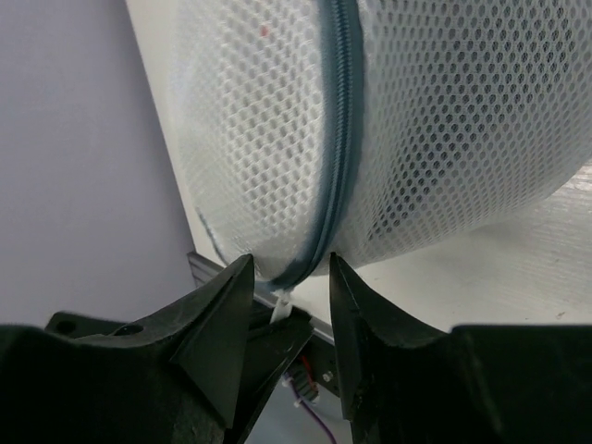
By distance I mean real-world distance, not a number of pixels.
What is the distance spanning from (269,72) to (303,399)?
52.3 centimetres

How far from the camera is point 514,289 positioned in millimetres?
234

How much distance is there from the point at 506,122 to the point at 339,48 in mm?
66

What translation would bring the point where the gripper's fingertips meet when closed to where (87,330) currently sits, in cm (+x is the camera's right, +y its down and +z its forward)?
(-9.8, 3.4, 2.3)

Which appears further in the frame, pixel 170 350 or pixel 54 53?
pixel 54 53

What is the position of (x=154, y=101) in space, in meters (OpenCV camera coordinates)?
(-0.229, -0.184, 0.558)

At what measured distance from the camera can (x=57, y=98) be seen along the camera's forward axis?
0.515m

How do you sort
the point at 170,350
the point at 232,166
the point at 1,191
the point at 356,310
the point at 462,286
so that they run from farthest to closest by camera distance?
the point at 1,191, the point at 462,286, the point at 232,166, the point at 356,310, the point at 170,350

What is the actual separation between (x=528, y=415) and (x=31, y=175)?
0.634 m

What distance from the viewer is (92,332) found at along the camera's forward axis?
0.172 m

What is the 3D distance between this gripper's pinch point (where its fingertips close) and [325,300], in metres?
0.266

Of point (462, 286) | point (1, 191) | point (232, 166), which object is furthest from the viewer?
point (1, 191)

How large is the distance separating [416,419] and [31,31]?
64.3cm

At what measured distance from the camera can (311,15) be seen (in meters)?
0.094

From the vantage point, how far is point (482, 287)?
25.1 centimetres

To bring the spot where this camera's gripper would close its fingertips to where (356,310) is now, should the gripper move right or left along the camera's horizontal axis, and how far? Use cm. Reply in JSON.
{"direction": "right", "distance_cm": 1.8}

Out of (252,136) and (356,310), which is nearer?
(356,310)

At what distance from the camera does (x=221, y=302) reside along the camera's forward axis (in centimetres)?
9.6

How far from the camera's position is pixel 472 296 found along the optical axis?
0.855 ft

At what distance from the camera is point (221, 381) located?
94 millimetres

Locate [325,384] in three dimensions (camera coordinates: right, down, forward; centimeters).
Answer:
(2.7, 20.6, 45.5)

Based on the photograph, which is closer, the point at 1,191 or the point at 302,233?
the point at 302,233

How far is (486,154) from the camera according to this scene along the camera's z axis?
12.5 centimetres

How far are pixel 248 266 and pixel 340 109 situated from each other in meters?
0.067

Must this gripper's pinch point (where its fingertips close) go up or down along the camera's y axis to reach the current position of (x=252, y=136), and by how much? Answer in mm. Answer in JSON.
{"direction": "up", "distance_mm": 46}

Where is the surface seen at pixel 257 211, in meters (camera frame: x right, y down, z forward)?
(-0.017, -0.003, 0.132)
